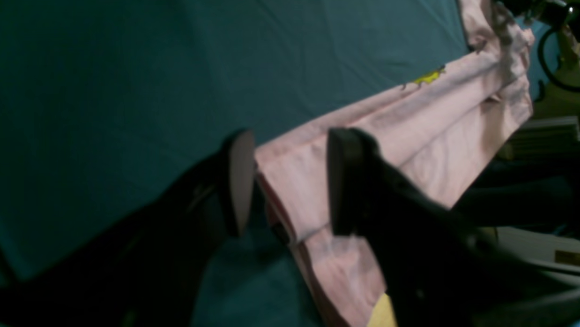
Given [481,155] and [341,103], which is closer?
[341,103]

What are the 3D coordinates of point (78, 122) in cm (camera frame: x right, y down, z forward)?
(-12.2, -2.4, 15.0)

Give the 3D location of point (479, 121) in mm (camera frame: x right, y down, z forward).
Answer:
(333, -74, 435)

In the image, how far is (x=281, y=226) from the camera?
215 millimetres

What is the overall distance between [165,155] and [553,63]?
115.7cm

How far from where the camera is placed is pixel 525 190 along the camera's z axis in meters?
0.79

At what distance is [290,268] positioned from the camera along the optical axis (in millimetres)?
225

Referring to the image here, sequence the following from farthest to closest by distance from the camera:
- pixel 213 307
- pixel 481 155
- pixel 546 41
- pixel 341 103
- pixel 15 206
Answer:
pixel 546 41 → pixel 481 155 → pixel 341 103 → pixel 213 307 → pixel 15 206

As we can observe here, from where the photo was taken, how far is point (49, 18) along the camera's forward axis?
0.14m

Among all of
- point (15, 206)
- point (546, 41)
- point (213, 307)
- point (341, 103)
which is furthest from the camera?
point (546, 41)

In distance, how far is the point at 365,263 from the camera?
0.27 meters

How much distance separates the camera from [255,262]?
8.16 inches

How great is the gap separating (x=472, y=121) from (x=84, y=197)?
0.51 metres

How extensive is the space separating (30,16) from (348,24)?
25.0 cm

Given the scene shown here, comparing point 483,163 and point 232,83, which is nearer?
point 232,83

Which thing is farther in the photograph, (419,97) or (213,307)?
(419,97)

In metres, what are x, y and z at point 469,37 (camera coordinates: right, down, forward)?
(0.309, -0.216, 0.427)

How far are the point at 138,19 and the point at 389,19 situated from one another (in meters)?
0.27

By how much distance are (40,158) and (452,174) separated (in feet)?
1.49

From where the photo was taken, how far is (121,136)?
0.529 ft

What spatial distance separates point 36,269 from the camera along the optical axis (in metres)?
0.14

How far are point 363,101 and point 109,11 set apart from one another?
8.97 inches

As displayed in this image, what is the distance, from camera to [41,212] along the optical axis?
141 millimetres
